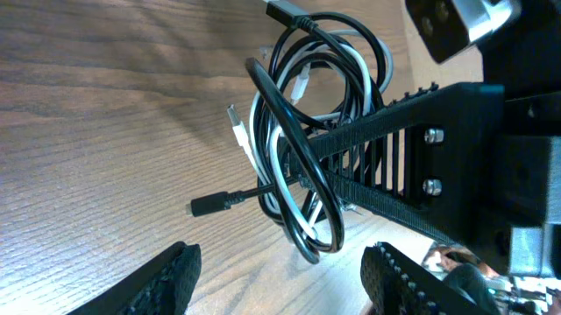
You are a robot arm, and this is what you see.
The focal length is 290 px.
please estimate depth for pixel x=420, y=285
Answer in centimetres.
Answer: 6.8 cm
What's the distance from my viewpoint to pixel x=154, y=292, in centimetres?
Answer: 7.2 cm
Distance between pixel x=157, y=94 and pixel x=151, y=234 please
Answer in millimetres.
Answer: 113 mm
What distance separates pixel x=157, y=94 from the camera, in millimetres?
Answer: 232 mm
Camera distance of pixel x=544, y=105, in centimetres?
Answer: 9.2 cm
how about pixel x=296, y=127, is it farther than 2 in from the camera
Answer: Yes
